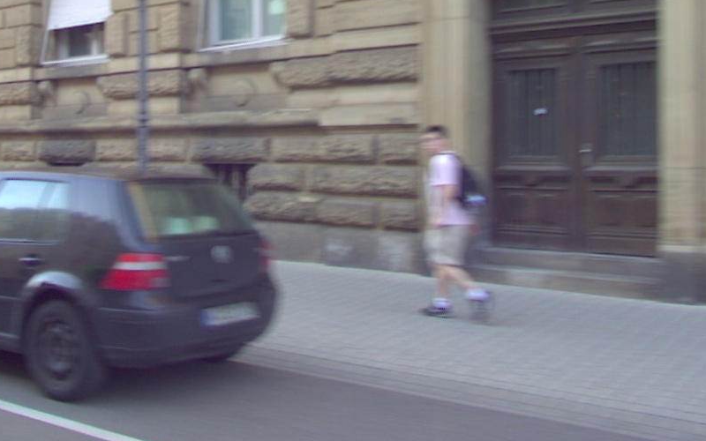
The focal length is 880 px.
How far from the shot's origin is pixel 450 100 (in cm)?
1027

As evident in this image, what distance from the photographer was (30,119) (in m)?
14.7

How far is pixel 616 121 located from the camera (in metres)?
10.2

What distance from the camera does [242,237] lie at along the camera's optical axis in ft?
19.2

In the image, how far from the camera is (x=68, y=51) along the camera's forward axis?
14985 millimetres

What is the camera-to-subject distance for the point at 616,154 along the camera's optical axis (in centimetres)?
1025

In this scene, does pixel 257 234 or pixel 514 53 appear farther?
pixel 514 53

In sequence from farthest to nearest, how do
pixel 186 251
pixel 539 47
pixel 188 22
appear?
pixel 188 22 > pixel 539 47 > pixel 186 251

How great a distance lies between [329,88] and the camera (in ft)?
37.9

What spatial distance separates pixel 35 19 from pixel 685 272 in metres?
10.9

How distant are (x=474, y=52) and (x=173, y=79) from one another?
472 centimetres

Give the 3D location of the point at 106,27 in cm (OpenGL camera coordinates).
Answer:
(-422, 322, -1451)

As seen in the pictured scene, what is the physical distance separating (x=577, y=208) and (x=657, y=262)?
112 cm

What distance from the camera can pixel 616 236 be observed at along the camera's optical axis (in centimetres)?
1021

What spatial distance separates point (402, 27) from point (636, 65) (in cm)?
254

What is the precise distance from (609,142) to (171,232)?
19.9 feet

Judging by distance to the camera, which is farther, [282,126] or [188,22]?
[188,22]

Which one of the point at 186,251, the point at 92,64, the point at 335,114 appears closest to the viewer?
the point at 186,251

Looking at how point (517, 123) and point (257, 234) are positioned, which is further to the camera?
point (517, 123)

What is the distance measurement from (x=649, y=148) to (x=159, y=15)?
7078 mm

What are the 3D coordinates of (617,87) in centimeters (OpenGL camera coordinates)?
(280, 142, -1020)

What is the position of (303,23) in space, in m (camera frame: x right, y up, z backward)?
(-0.66, 2.54, -11.59)

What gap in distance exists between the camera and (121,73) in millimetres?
13387
